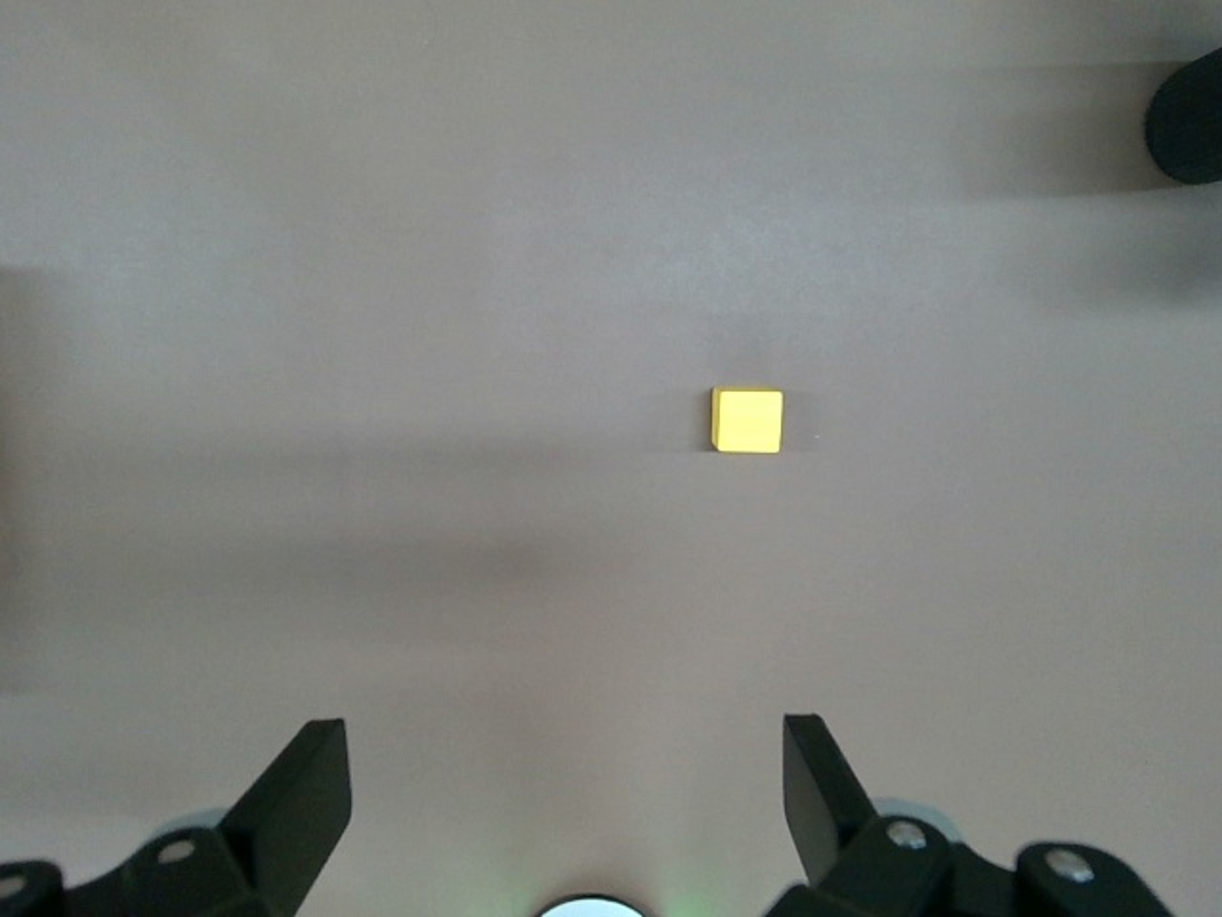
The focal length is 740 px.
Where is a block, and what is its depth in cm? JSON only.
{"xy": [747, 421], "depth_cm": 59.6}
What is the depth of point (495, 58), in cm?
59.3
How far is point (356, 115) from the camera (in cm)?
60.2
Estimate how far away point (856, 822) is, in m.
0.11
